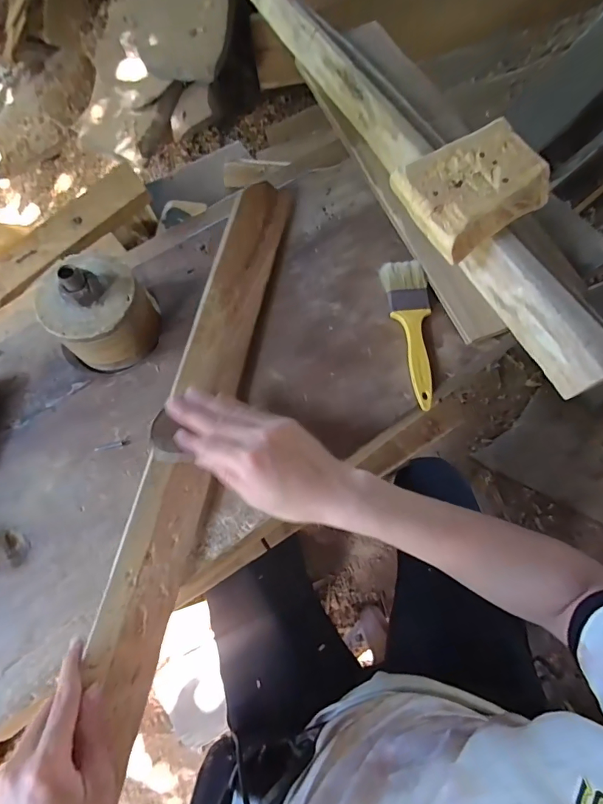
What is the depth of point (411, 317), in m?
0.485
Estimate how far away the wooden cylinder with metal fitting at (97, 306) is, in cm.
46.3
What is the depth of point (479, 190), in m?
0.432
